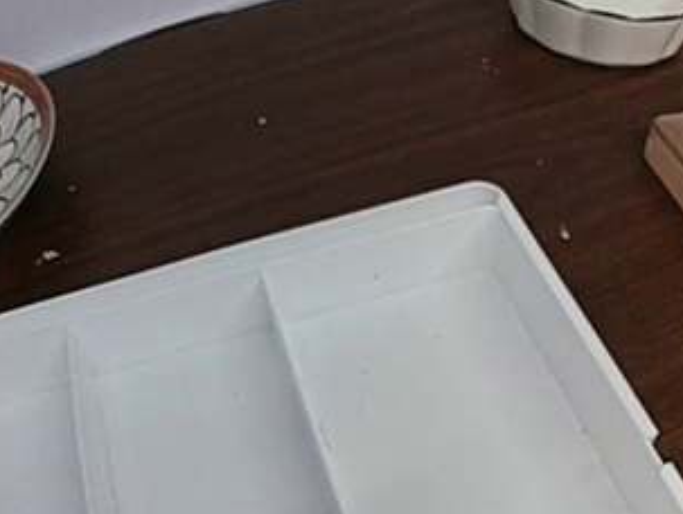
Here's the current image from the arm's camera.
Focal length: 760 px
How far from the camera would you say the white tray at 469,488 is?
26.1 cm
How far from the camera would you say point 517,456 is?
26.9 cm
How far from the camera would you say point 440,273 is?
32.4 cm
